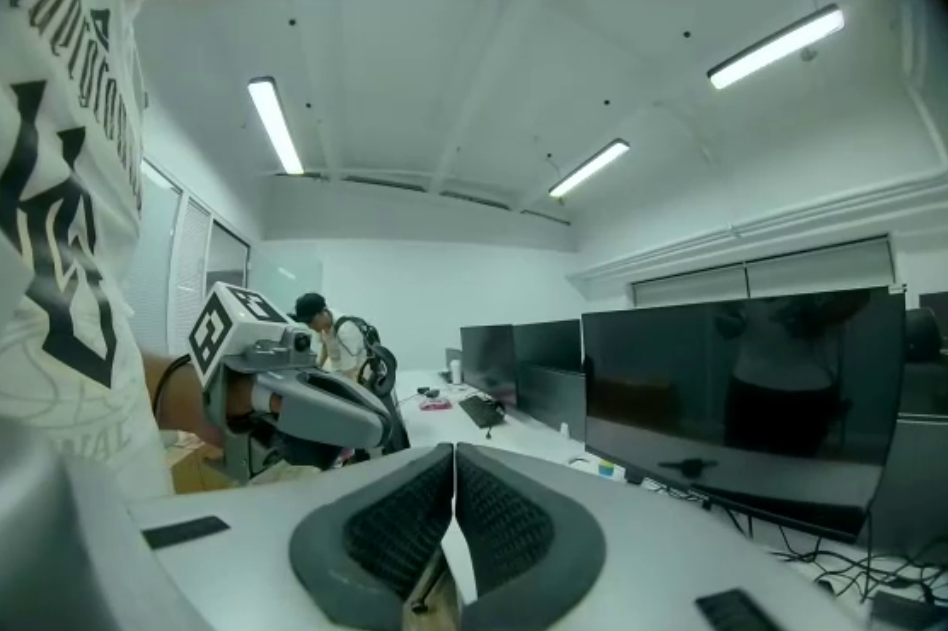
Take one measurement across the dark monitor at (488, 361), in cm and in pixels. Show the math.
Actual span ≈ 35.2 cm
Edge pixels: (487, 327), (490, 395)
Span in pixels = √((490 − 487)² + (395 − 327)²) = 68 px
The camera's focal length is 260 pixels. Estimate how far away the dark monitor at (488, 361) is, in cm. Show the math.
Distance from the camera = focal length × actual span ÷ span in pixels = 260 × 35.2 ÷ 68 = 134.6 cm
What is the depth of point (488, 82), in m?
1.807
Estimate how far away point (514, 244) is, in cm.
410.9
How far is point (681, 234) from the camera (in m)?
2.541
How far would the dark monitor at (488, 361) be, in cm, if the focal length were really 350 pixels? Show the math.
Distance from the camera = focal length × actual span ÷ span in pixels = 350 × 35.2 ÷ 68 = 181.2 cm
